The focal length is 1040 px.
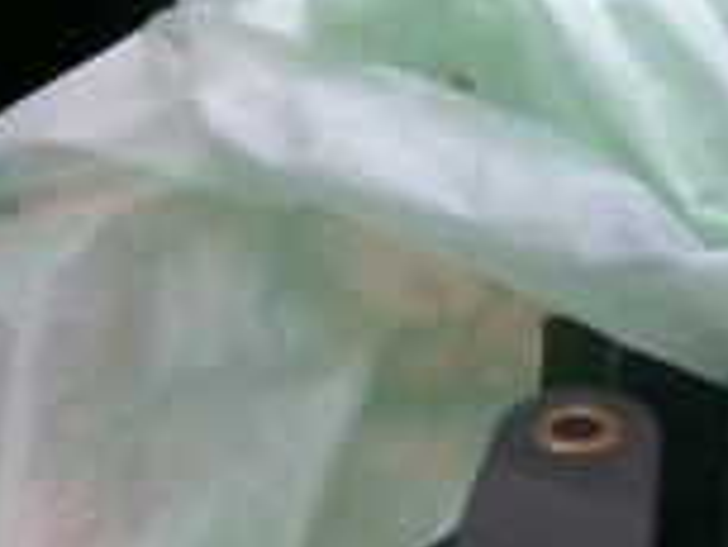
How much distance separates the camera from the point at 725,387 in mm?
77

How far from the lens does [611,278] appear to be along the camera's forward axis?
0.253 ft

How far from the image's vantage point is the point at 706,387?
0.077 meters

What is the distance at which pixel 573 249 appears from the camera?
7.8 cm

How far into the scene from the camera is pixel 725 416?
0.077 m

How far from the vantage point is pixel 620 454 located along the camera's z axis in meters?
0.066

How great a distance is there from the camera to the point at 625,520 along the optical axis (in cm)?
6.0

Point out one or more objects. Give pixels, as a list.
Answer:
- crumpled pale green plastic bag (416, 249)
